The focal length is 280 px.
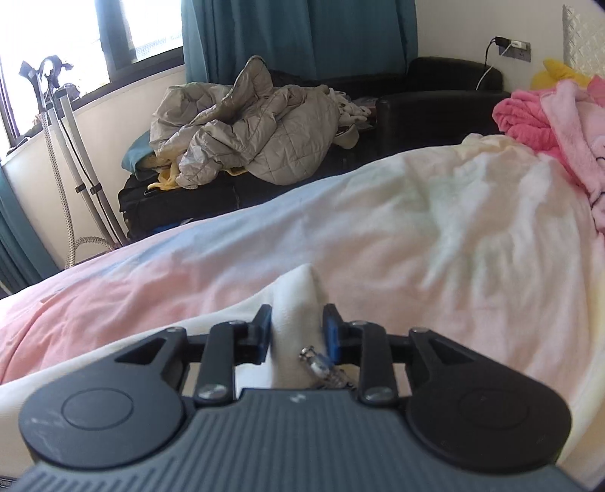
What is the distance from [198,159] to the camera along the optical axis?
75.1 centimetres

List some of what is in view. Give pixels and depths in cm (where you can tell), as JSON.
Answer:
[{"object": "cream cloth", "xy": [298, 295]}, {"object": "pink plush blanket", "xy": [548, 113]}, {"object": "grey quilted jacket", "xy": [257, 132], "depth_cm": 77.5}]

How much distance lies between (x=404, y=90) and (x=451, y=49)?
1.264ft

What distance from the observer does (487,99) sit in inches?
28.01

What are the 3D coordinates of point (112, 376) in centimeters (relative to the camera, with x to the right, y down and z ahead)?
(-4.6, 3.3, 5.5)

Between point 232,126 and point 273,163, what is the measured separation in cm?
17.7

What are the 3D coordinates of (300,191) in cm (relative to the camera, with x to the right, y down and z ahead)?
(0.5, -5.7, 30.2)

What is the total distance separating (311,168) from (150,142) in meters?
0.587

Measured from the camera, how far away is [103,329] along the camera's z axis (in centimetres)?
19.2

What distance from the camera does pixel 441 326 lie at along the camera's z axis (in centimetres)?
17.6

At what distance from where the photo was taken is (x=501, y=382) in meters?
0.050

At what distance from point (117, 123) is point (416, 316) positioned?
4.580ft

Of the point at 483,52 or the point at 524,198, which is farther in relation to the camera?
the point at 483,52

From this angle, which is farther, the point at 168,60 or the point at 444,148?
the point at 168,60

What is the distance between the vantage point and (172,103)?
2.774 feet

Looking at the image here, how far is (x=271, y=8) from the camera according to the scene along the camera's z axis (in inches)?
36.34

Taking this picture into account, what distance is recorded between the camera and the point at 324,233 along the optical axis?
244 millimetres
